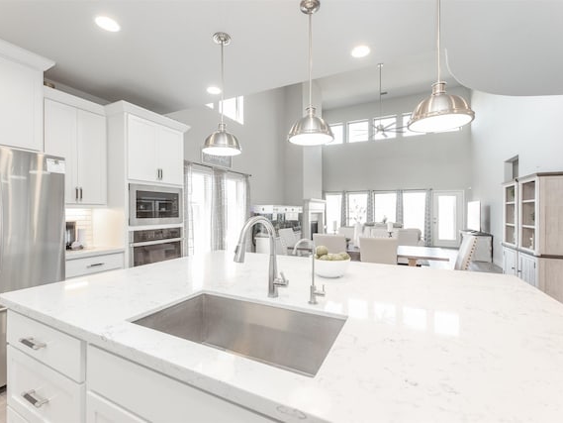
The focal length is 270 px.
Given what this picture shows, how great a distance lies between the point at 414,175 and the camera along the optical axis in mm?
8929

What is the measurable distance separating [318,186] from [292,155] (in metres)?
1.69

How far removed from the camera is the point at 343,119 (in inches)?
384

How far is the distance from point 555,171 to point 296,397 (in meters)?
4.97

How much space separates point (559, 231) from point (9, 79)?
5979mm

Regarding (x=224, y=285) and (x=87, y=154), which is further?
(x=87, y=154)

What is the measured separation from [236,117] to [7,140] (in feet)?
14.4

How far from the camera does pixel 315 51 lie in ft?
7.84

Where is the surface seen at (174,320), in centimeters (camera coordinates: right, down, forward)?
(-48, 49, 124)

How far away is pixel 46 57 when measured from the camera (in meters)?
2.37

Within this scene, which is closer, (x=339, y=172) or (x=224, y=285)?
(x=224, y=285)

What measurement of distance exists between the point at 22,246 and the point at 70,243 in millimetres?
688

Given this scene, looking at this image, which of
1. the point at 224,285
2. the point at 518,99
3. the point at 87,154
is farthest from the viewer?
the point at 518,99

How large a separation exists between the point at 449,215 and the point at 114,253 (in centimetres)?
917

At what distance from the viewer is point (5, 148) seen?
201 centimetres

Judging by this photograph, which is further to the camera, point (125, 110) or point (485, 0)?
point (125, 110)

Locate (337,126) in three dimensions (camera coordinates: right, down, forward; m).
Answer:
(2.03, -3.06, 9.87)

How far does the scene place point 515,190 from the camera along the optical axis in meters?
4.52

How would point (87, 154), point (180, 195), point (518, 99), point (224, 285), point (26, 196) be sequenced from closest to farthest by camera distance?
point (224, 285) < point (26, 196) < point (87, 154) < point (180, 195) < point (518, 99)

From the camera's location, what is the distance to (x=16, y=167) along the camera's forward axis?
203 cm

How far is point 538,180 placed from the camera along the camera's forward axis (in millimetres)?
3607

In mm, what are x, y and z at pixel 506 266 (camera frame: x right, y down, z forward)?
(4085, 1008, 4995)

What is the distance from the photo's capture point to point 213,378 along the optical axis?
0.67m
